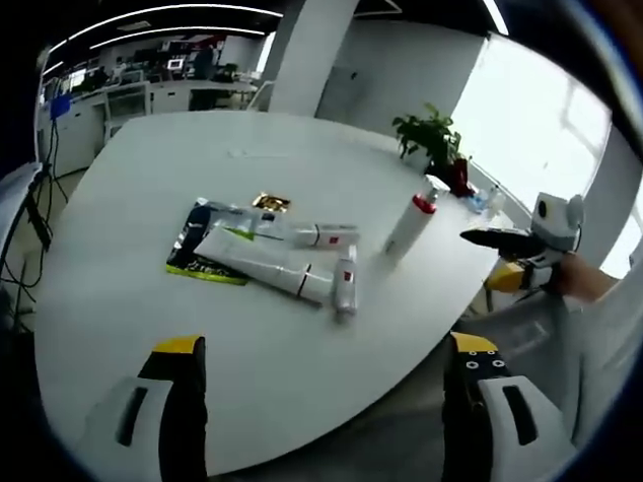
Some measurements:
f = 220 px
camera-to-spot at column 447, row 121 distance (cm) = 86.3
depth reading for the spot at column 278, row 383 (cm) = 18.5
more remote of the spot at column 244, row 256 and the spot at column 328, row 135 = spot at column 328, row 135
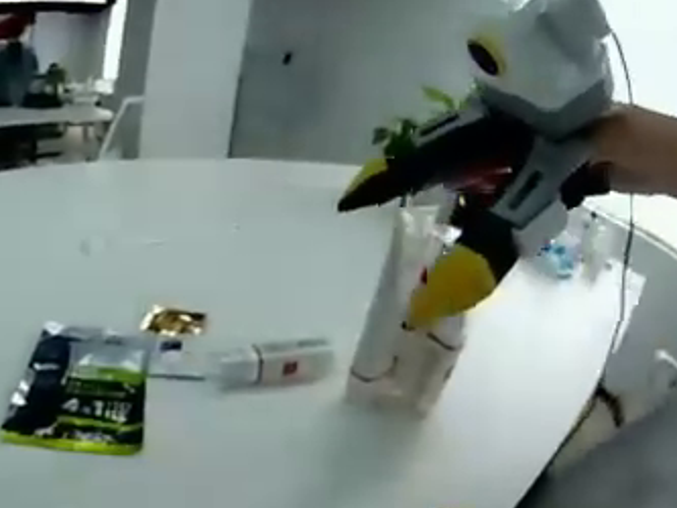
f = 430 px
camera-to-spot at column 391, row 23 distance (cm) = 277.5
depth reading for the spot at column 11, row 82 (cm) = 269.1
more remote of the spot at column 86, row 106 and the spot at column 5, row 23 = spot at column 5, row 23
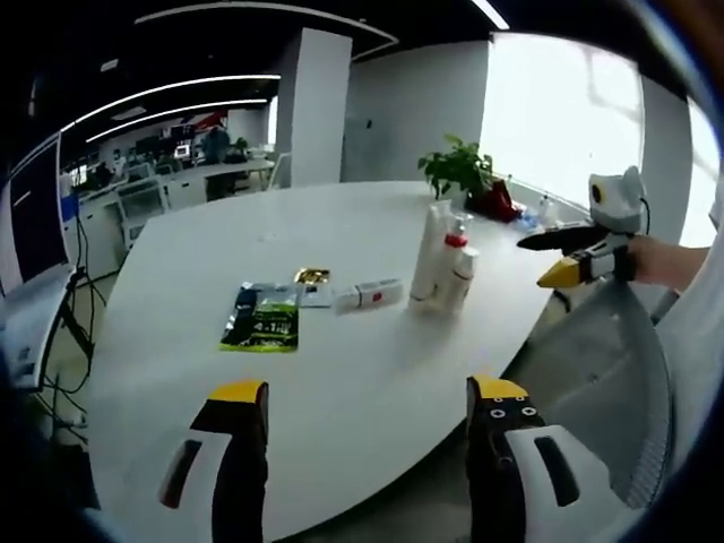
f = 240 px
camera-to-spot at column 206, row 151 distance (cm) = 296.6
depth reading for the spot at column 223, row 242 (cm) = 56.2
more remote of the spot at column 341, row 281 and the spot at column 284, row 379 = spot at column 341, row 281
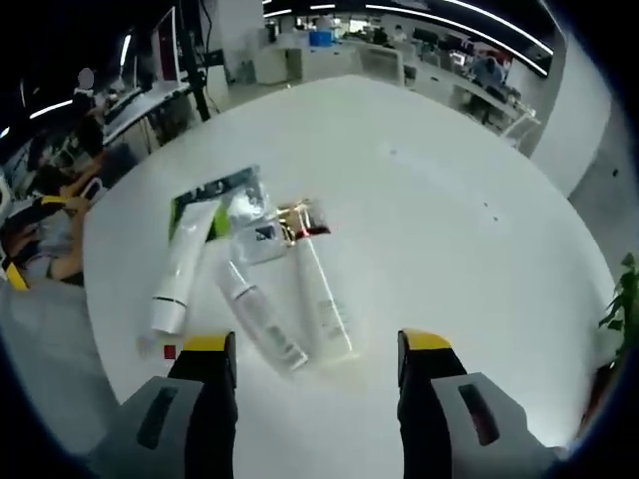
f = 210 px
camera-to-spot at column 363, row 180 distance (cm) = 30.7
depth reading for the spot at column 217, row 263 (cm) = 23.0
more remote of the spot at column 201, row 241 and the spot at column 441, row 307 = spot at column 201, row 241
